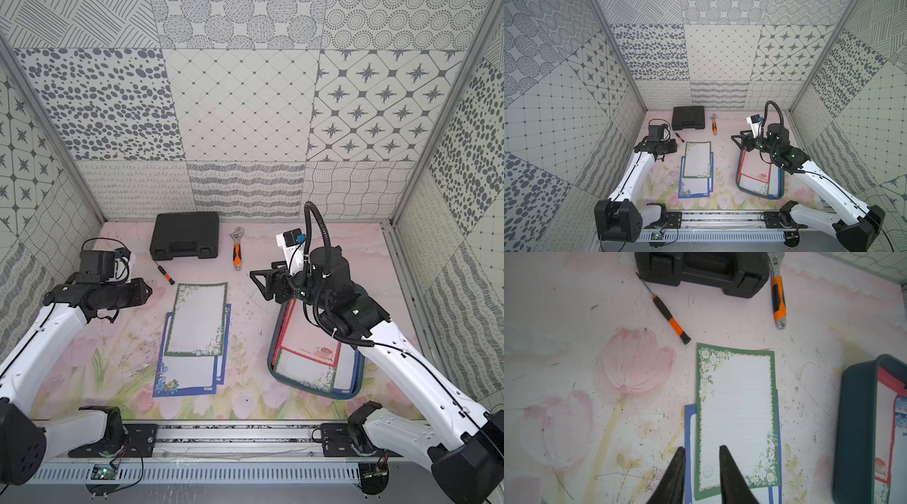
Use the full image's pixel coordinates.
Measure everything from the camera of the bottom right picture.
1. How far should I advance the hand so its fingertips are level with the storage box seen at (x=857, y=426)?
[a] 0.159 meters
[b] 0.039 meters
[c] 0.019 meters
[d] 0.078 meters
a
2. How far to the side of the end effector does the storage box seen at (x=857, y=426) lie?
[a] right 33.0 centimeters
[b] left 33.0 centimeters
a
